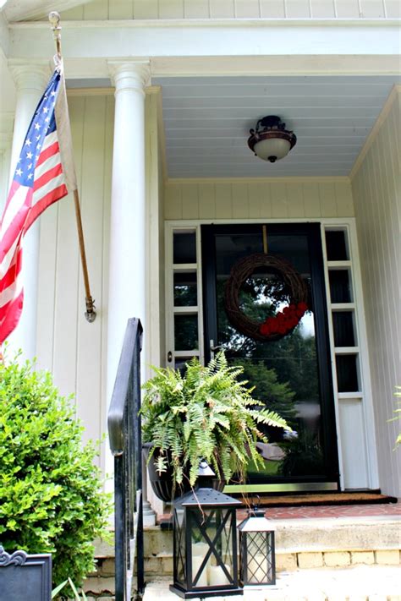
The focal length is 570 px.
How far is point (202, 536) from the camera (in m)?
1.99
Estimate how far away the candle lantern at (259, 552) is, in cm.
215.6
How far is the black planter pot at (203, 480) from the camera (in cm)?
234.4
